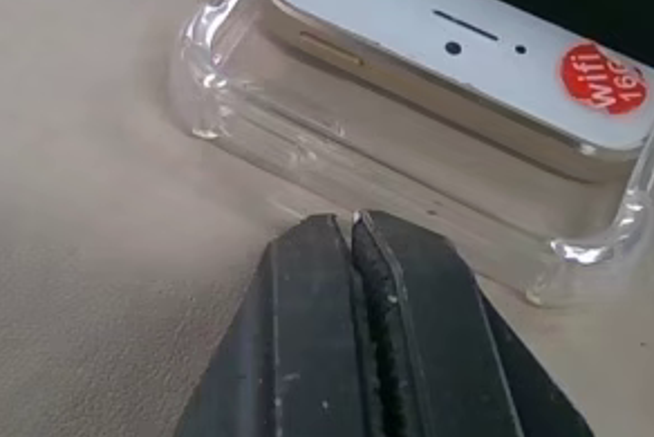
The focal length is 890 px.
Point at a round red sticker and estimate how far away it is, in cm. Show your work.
Pixel: (605, 84)
Edge pixels: (562, 59), (640, 103)
Apparent span = sqrt((640 - 562)^2 + (103 - 59)^2) = 90 px
True span: about 1.1 cm
Distance = focal length * true span / apparent span = 890 * 1.1 / 90 = 10.9 cm
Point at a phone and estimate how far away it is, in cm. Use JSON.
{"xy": [549, 50], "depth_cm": 11.1}
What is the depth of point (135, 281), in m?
0.11
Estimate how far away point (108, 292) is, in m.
0.11
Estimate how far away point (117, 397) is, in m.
0.10
